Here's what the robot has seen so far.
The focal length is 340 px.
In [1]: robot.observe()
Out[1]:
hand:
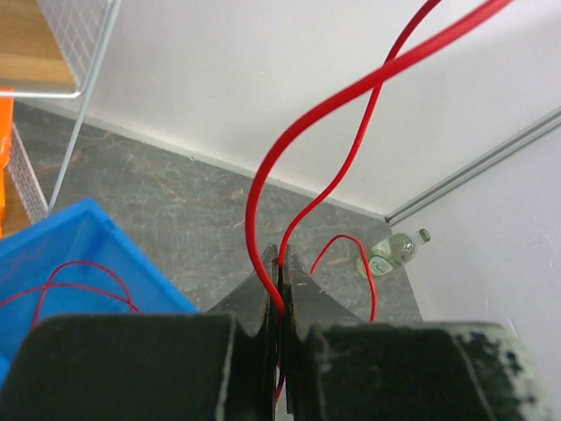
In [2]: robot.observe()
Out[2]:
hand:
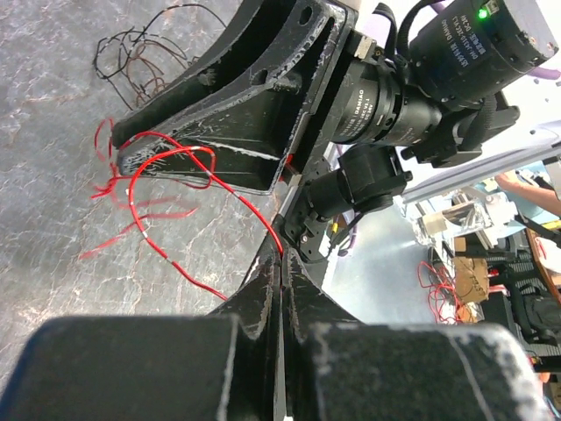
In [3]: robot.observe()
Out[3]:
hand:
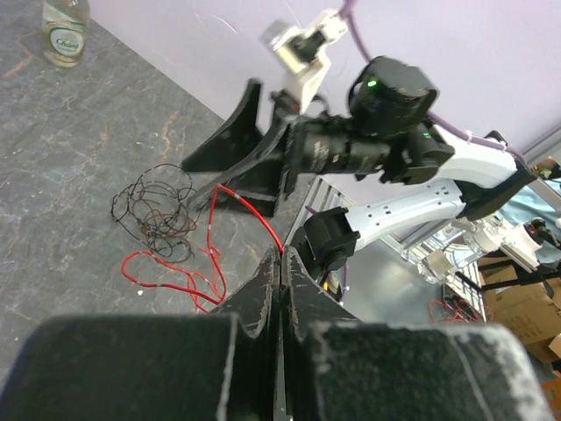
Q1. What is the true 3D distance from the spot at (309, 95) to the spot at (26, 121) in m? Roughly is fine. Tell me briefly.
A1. Somewhere around 0.47 metres.

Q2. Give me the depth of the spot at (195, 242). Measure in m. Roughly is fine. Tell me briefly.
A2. Roughly 0.55 metres from the viewpoint.

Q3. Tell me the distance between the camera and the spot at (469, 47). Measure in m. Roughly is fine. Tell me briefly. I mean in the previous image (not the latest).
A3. About 0.18 metres.

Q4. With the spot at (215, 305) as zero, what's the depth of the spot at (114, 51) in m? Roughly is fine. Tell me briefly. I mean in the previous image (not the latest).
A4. The spot at (114, 51) sits 0.27 metres further back.

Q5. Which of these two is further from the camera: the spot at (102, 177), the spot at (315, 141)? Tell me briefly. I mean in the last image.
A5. The spot at (102, 177) is the more distant one.

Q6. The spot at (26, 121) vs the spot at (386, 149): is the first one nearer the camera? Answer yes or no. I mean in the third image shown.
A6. No.

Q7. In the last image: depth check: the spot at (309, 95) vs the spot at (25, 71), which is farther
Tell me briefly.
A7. Looks like the spot at (25, 71).

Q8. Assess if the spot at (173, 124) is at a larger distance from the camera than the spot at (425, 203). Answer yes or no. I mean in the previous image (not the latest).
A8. No.

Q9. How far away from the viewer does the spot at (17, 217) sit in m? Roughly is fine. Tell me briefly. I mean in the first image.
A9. I'd estimate 0.39 metres.

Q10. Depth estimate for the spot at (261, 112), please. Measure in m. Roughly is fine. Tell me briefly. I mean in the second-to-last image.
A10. The depth is 0.17 metres.

